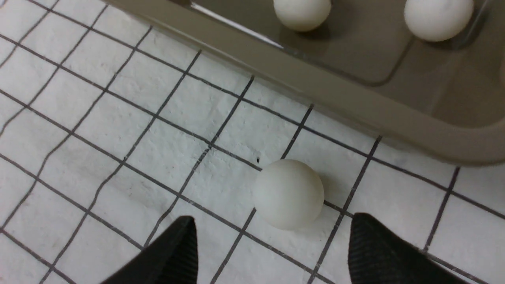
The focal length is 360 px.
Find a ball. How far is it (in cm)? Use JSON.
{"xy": [288, 192], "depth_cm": 18.7}
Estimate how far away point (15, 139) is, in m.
0.263
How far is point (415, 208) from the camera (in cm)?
21.0
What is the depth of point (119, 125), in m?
0.256
